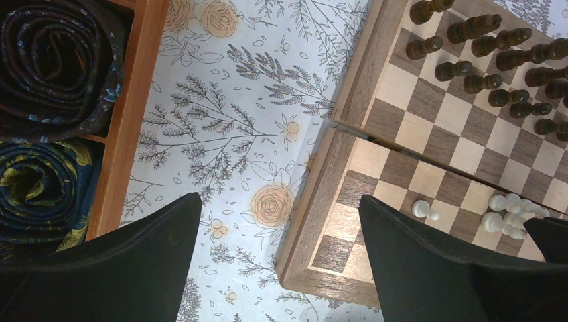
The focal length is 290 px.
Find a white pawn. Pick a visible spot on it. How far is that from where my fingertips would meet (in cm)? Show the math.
Where the fingertips would meet: pixel (281, 200), depth ≈ 14.9 cm
White pawn: pixel (422, 211), depth ≈ 25.5 cm
Ahead = object depth − fingertip depth = 25.5 − 14.9 = 10.6 cm
Right of the fingertips ≈ 12.5 cm
Down from the fingertips ≈ 2.4 cm
Straight-line distance = √(ahead² + right² + down²) = √(10.6² + 12.5² + 2.4²) = 16.6 cm
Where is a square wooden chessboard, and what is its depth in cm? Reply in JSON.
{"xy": [324, 266], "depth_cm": 25.2}
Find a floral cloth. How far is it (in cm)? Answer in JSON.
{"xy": [255, 57], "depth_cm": 23.6}
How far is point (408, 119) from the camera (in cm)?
24.4
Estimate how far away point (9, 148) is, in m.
0.17
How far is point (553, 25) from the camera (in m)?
0.29
